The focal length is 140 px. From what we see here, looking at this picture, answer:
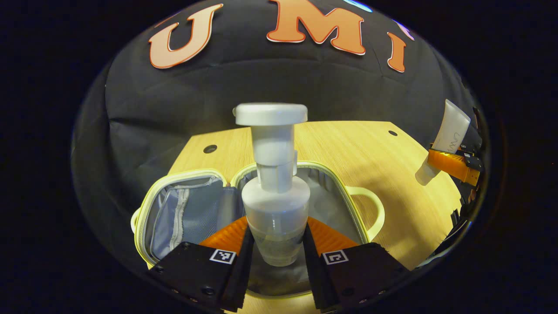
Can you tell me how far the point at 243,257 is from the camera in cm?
6.5

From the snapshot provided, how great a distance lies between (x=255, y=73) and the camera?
399 millimetres

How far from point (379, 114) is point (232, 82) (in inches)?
30.89

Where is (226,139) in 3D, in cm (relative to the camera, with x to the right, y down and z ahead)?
(-21.5, -9.6, 54.4)

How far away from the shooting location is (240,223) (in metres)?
0.114

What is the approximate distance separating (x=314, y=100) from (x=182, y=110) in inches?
22.33

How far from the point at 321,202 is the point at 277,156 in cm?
24.2

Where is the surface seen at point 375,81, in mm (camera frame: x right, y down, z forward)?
(452, -415, 430)

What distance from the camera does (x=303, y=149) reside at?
1.587 feet

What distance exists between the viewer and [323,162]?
42.7cm

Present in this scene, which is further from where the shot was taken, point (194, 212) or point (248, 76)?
point (248, 76)

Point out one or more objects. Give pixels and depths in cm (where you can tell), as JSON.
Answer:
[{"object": "suitcase handle", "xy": [370, 205], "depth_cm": 26.6}, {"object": "tube", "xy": [447, 139]}, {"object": "small yellow suitcase", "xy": [348, 205], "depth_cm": 22.9}, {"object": "white pump bottle", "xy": [274, 192], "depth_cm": 8.7}]

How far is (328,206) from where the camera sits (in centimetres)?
25.8

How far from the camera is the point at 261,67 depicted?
38.1 centimetres

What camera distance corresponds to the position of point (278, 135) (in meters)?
0.068

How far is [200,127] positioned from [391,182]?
786 mm

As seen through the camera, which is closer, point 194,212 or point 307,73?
point 194,212

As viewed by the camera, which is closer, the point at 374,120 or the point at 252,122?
the point at 252,122
